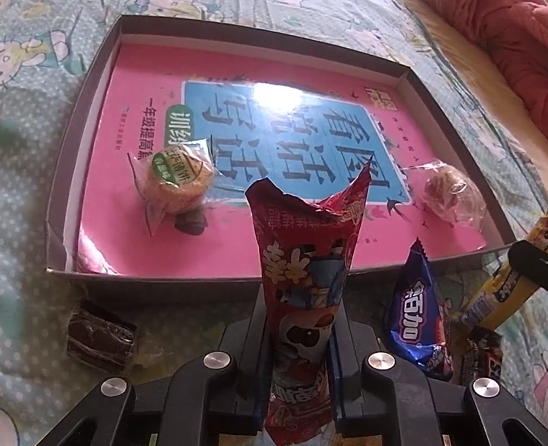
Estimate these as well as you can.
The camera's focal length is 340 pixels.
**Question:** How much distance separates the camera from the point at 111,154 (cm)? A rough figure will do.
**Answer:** about 19 cm

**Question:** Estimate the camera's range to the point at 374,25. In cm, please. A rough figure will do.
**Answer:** about 44 cm

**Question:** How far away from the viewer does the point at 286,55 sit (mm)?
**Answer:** about 293 mm

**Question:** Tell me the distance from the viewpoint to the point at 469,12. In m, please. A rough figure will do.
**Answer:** about 0.59 m

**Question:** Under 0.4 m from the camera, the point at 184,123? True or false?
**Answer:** true

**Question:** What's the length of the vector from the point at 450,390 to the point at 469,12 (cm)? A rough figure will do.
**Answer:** about 86 cm

